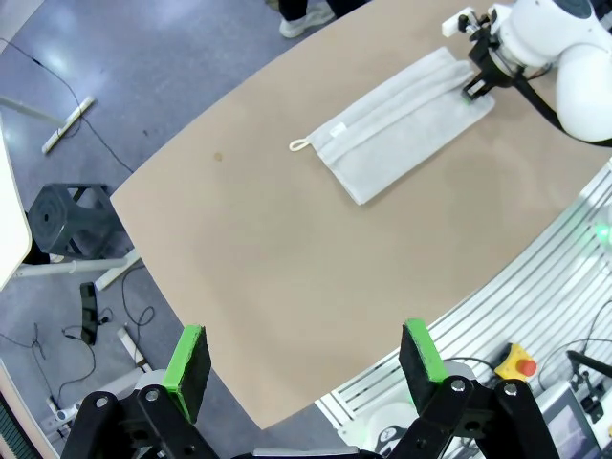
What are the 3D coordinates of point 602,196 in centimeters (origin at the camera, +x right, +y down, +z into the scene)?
(79.2, -10.6, 67.7)

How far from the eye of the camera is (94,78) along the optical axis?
1.74m

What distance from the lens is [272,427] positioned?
153.7cm

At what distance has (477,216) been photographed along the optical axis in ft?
1.95

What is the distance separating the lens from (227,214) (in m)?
0.65

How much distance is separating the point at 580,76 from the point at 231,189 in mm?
607

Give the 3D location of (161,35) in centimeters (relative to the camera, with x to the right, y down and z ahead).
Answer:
(-85.0, -117.6, 168.0)

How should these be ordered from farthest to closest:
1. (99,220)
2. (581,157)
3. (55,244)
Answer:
1. (99,220)
2. (55,244)
3. (581,157)

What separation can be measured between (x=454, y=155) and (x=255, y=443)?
5.328ft

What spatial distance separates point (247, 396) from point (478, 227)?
555 millimetres

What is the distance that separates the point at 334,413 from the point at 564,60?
2.710 ft

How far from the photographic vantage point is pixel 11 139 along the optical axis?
184.0cm

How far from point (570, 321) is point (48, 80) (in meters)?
3.06

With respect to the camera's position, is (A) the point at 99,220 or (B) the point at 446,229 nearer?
(B) the point at 446,229

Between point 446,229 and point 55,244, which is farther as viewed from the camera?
point 55,244

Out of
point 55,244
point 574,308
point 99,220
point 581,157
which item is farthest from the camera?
point 99,220

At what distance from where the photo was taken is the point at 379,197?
619 mm

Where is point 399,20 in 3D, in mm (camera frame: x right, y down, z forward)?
(199, -459, 623)

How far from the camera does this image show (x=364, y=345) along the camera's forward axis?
61.3 centimetres

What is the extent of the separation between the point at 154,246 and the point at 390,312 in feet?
1.59

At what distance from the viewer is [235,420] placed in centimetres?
156.1

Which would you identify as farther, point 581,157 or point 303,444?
point 303,444

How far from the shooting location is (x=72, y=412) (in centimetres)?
93.7
